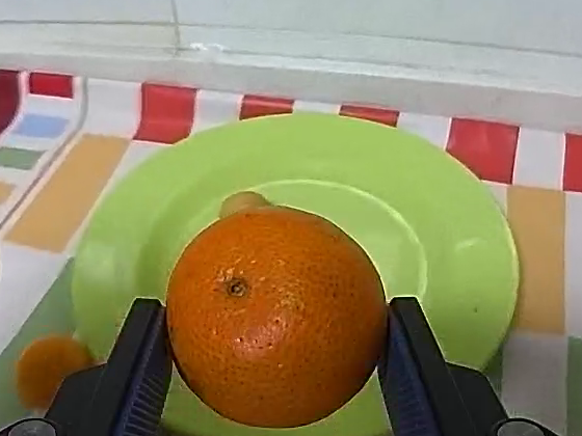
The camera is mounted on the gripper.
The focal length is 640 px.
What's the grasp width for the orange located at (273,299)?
39 mm
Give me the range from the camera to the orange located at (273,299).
105 mm
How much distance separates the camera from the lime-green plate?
325 mm
